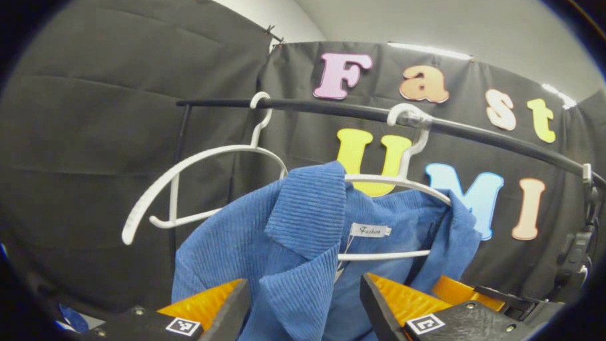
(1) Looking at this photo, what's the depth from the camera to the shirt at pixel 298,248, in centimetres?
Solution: 14.5 centimetres
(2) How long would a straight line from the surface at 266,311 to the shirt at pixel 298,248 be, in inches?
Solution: 2.9 inches
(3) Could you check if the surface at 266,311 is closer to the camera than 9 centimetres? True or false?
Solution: False
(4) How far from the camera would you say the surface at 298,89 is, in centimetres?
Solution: 106.0 centimetres
